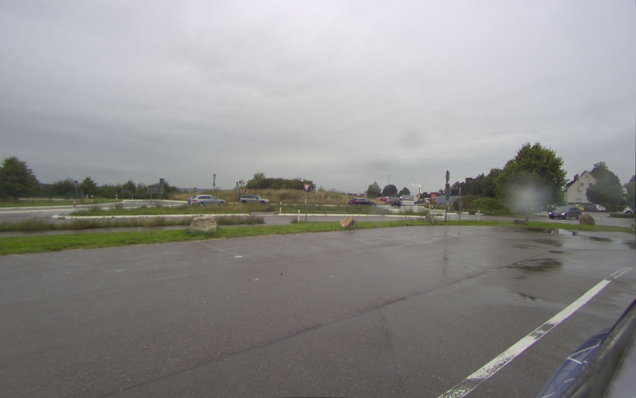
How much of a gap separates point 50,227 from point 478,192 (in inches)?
2434

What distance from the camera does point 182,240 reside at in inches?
371

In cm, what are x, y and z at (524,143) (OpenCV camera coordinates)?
(1525, -360, 2377)

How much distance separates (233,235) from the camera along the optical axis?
34.5 feet

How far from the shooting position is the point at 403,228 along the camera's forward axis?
14.3 metres

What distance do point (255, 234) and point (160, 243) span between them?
10.2 feet

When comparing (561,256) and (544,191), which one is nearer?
(561,256)

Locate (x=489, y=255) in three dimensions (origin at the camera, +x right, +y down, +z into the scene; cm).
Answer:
(446, 147, 836)

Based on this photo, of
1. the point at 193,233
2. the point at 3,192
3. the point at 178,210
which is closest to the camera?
the point at 193,233

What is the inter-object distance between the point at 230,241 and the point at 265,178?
59.7 metres

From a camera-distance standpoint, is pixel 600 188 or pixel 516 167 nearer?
pixel 516 167

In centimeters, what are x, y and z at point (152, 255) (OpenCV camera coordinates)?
(-354, 127, 721)

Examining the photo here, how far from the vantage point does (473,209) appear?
46.9m

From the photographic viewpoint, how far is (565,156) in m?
21.6

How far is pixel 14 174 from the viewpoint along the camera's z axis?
40425mm

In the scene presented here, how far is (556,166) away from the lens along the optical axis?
21581 mm

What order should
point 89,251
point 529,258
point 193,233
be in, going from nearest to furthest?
point 89,251 < point 529,258 < point 193,233

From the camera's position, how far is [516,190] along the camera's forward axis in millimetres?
23568

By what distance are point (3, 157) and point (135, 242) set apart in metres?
47.0

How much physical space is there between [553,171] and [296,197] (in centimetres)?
3706

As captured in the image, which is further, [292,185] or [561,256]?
[292,185]

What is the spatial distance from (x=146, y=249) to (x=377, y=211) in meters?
30.2

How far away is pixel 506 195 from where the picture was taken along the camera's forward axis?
24.3 metres
